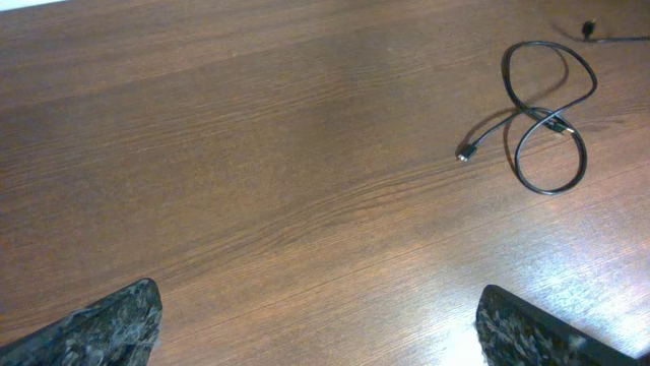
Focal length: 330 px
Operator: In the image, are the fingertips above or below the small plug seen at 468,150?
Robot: below
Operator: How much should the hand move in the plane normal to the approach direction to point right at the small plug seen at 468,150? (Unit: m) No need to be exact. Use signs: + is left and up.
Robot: (-0.21, -0.10)
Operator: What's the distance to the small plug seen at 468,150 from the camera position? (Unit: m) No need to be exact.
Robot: 0.48
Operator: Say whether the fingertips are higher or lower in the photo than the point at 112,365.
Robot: higher
